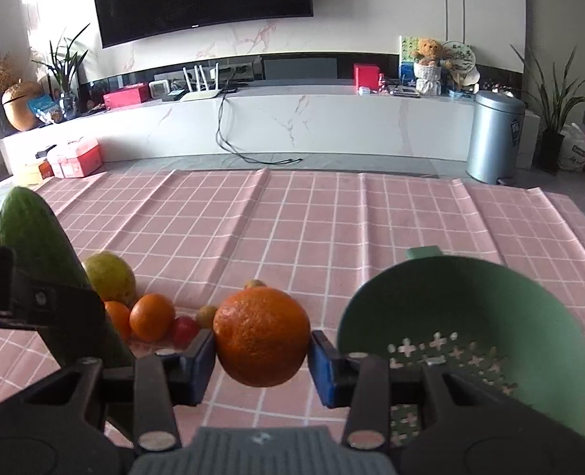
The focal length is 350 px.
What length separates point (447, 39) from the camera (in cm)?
153.3

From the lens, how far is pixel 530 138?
150.8cm

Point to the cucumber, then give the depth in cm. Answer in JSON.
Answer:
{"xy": [30, 228], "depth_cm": 11.6}

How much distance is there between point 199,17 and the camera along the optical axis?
152.9 centimetres

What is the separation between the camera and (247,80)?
1.822m

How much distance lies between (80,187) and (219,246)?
0.415 m

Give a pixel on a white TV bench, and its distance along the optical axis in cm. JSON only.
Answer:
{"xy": [315, 119], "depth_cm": 165.4}

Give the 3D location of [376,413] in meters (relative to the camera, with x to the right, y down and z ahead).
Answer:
(0.018, 0.036, 0.066)

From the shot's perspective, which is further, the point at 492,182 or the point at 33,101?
the point at 33,101

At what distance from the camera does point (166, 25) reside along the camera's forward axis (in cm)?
155.7

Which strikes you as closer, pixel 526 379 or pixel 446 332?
pixel 526 379

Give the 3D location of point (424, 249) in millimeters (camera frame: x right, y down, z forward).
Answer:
(109, 9, 281)

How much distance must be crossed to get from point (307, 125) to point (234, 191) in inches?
48.12

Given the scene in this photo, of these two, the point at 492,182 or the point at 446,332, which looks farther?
the point at 492,182

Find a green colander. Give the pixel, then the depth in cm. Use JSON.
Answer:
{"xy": [472, 322], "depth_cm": 28.1}

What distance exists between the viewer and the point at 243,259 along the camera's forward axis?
414 millimetres

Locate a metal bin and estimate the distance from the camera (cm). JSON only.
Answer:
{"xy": [494, 137], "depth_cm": 133.7}

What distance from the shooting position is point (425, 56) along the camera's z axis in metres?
1.538

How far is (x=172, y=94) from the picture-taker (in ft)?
5.692

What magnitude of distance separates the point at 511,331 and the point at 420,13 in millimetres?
1799

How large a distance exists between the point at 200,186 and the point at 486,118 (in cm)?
132.1
